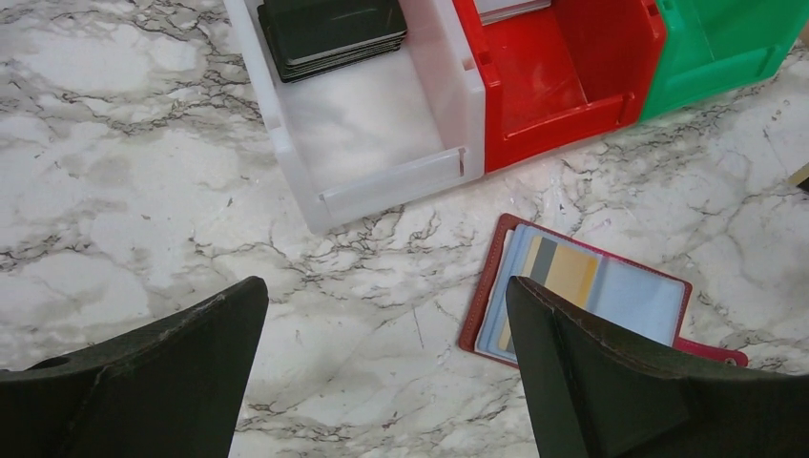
Determine whether the card holder at 616,283 is within 30 cm of the end-effector fingertips. Return a boolean.
Answer: true
How far would the fingers have to move in a straight line to touch the green bin at 732,35? [centimeters] Digits only.
Answer: 35.4
